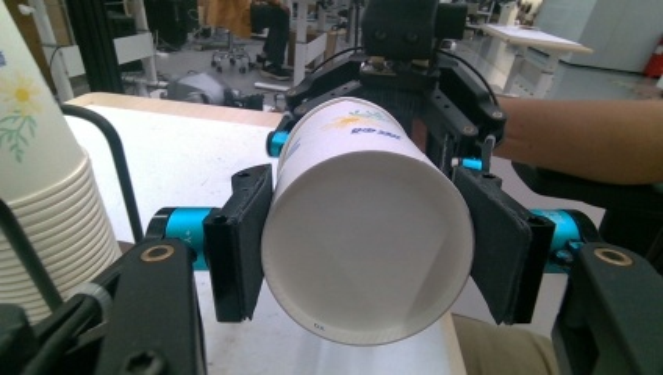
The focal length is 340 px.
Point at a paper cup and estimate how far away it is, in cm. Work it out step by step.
Pixel: (369, 238)
Edges: (277, 301), (431, 164)
Size in the image = √((431 − 277)² + (301 − 164)²) = 206 px
Real size ≈ 5.3 cm
Depth = focal length × real size ÷ size in the image = 340 × 5.3 ÷ 206 = 8.7 cm
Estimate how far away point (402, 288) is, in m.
0.091
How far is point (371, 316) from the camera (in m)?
0.092
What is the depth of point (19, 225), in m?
0.146
